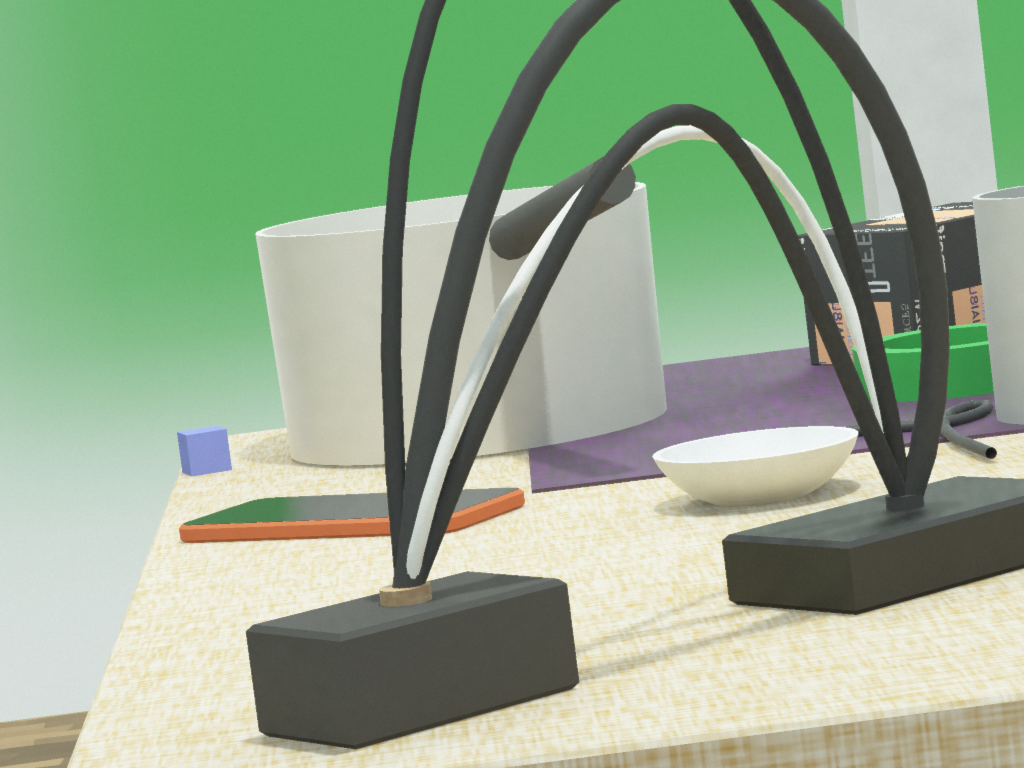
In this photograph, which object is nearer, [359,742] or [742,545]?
[359,742]

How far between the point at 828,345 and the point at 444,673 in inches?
8.45

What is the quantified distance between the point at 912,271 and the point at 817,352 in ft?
0.268

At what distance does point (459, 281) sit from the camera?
1.240 m

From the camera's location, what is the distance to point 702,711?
3.907 feet

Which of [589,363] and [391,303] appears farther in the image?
[589,363]

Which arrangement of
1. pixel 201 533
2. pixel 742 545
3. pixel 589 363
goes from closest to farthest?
pixel 742 545
pixel 201 533
pixel 589 363

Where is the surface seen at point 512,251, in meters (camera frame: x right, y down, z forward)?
(0.000, -0.063, 1.829)

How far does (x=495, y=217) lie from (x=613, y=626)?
1.698ft

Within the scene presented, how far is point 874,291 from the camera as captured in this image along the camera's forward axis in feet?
6.625

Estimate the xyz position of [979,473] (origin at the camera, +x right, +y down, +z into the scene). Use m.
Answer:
(0.197, 0.038, 1.612)

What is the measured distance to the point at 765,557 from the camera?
53.21 inches

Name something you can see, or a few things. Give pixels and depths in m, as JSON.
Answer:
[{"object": "phone", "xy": [334, 516], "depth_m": 1.666}, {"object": "pot", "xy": [561, 363], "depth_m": 1.865}]

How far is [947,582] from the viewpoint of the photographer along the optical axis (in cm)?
134.6

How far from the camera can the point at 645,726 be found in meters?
1.179

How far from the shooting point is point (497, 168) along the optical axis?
4.084 ft

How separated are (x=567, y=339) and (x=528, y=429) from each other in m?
0.048

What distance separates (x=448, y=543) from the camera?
1602 millimetres
